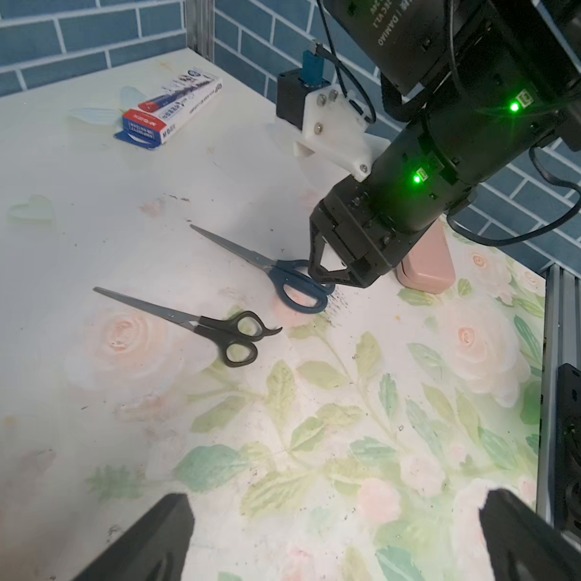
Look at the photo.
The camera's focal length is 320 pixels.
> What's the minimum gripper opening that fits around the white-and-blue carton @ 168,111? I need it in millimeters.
48 millimeters
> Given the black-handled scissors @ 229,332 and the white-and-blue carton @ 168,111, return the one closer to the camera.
The black-handled scissors
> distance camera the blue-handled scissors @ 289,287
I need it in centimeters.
34.8 centimeters
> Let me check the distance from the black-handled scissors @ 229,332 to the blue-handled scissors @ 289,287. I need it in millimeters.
81 millimeters
